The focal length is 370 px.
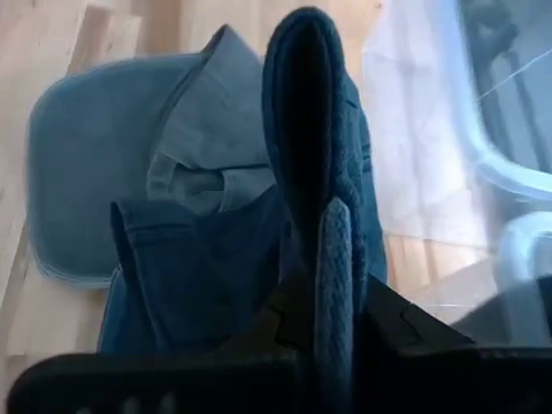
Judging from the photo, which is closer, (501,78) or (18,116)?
(18,116)

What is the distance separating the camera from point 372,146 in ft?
1.168

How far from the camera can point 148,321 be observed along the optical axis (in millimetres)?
167

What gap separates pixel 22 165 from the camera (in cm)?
26.3

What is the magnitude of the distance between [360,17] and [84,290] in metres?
0.396

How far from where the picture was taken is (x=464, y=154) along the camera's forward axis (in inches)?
7.44

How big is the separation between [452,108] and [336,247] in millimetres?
165

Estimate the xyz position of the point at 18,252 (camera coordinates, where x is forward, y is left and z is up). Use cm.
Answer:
(24.2, 16.3, -2.9)

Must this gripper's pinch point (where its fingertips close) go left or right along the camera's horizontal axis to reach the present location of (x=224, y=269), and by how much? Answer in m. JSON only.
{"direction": "left", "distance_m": 0.042}

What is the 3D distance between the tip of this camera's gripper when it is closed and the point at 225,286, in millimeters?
87

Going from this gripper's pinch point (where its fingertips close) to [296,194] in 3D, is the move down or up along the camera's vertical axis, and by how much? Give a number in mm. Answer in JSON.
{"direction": "up", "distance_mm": 21}

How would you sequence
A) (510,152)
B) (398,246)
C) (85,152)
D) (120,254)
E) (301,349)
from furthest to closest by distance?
(510,152) > (398,246) > (85,152) > (120,254) > (301,349)

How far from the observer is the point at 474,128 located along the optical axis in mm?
186

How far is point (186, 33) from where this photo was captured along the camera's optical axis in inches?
13.59

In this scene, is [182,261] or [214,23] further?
[214,23]

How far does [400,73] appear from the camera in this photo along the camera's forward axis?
1.337 ft

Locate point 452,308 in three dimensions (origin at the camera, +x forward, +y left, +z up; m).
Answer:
(0.312, -0.153, -0.088)

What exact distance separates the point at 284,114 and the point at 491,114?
40.8 cm

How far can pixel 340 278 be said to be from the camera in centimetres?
6.7

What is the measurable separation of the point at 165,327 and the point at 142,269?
0.029m

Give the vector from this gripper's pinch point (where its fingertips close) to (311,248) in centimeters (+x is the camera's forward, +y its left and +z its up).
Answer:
(-2.5, 0.8, 0.9)

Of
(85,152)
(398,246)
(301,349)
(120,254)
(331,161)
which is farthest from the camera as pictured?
(398,246)

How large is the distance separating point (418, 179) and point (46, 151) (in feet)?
1.020

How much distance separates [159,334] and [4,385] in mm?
124

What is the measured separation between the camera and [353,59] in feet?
1.296

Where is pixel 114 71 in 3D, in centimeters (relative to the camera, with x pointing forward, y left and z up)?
(26.9, 11.4, 9.6)
